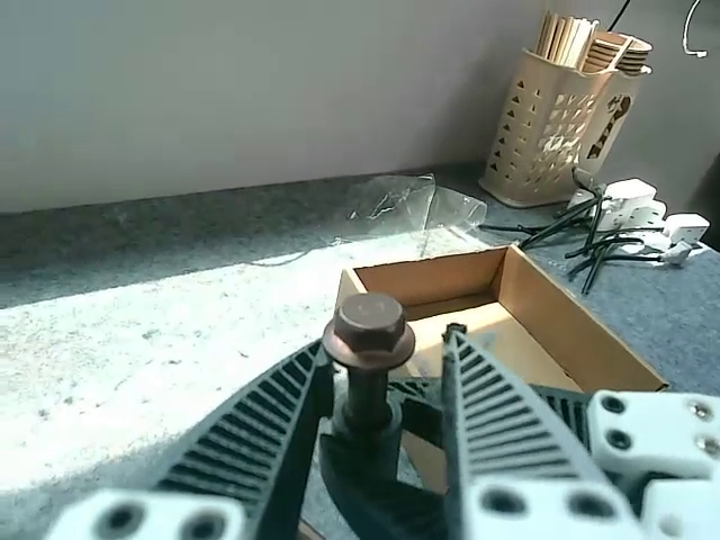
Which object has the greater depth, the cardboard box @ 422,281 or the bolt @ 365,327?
the cardboard box
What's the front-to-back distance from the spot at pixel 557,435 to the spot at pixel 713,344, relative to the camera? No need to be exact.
35 cm
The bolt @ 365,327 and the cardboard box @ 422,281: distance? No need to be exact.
28 cm
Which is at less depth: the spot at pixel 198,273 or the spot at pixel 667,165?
the spot at pixel 198,273
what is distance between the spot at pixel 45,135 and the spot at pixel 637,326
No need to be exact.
50 cm
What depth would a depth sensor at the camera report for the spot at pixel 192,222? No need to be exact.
44 cm
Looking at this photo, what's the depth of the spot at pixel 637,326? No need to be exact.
44 cm
